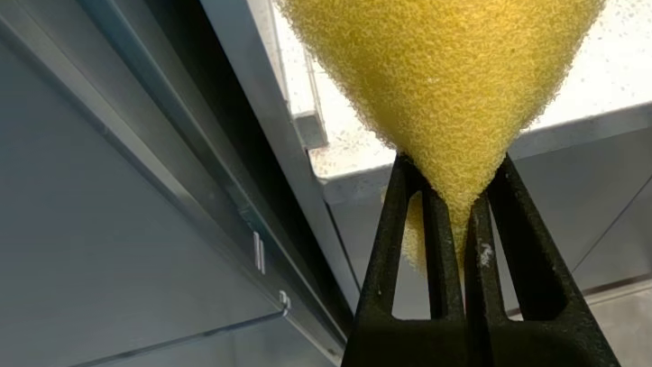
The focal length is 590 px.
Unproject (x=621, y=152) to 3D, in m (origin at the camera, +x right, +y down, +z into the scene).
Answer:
(0.236, -0.024, 0.440)

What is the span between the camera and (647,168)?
47.8 cm

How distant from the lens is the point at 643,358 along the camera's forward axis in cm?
99.9

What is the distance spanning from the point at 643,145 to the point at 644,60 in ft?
0.301

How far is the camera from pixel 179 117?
0.254 m

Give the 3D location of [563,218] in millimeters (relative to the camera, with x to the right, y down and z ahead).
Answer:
(241, 36, 570)

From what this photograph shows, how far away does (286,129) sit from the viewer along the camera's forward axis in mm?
308

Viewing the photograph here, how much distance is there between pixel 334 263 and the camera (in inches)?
19.67

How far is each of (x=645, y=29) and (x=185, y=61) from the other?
1.020 ft

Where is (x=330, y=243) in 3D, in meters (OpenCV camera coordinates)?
(0.006, 0.045, 0.455)

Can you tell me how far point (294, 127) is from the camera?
12.01 inches

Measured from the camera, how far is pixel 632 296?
1.045 m

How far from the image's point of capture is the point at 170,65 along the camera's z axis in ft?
0.789

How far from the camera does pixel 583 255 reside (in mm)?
726

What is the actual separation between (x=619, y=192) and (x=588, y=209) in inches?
1.49
